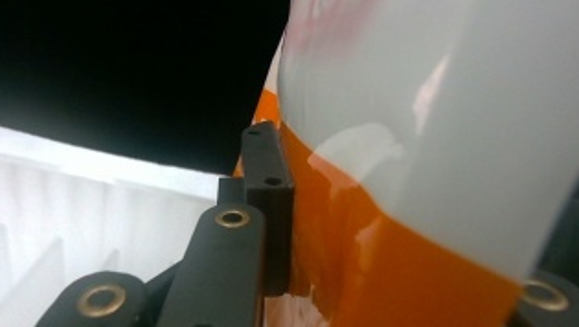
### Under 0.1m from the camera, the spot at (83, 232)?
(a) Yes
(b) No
b

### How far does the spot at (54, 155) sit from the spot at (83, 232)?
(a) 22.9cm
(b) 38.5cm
a

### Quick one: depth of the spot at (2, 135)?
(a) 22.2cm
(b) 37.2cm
b

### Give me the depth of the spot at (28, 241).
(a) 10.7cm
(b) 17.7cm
b

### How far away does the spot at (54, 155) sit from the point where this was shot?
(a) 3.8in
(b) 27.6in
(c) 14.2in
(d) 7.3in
c

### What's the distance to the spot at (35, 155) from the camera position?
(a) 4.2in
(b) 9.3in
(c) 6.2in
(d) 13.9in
d

